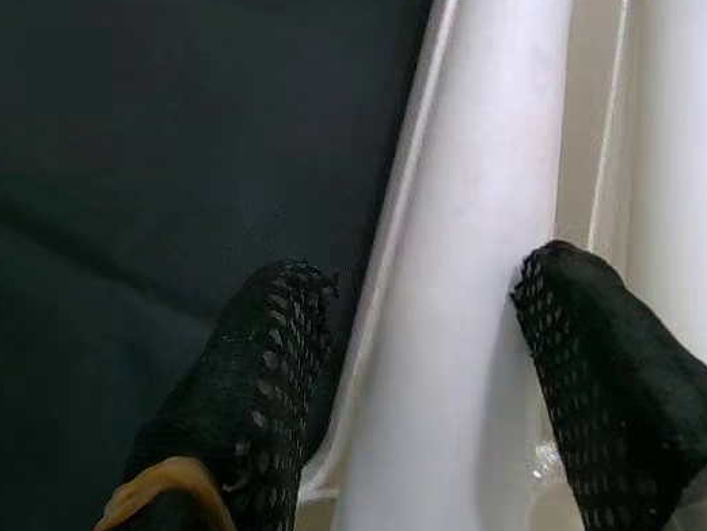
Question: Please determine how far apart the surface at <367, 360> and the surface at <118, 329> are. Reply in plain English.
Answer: About 8.8 cm, straight-line.

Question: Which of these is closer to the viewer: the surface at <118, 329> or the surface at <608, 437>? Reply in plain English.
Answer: The surface at <608, 437>, by the look of it.

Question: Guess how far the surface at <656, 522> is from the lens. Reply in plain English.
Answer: Maybe 5.8 cm.

